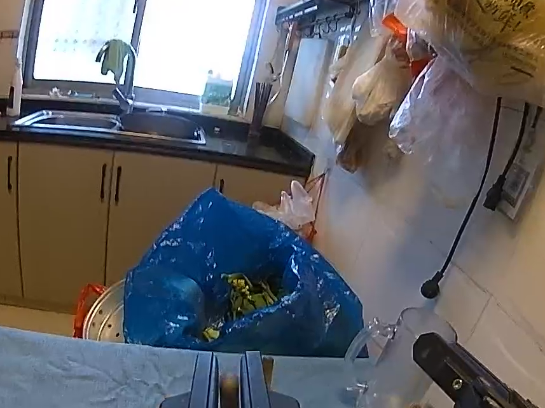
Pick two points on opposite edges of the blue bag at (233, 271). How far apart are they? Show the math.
True span ≈ 41.1 cm
Edges: (137, 264), (343, 279)
Span in the image = √((343 − 137)² + (279 − 264)²) = 207 px
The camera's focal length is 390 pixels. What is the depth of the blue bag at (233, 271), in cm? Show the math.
Distance = focal length × true span ÷ span in the image = 390 × 41.1 ÷ 207 = 77.4 cm
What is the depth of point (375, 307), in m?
0.882
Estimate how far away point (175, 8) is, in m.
1.595
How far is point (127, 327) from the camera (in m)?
0.661
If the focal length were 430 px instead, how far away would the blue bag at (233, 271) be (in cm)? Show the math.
Distance = focal length × true span ÷ span in the image = 430 × 41.1 ÷ 207 = 85.4 cm
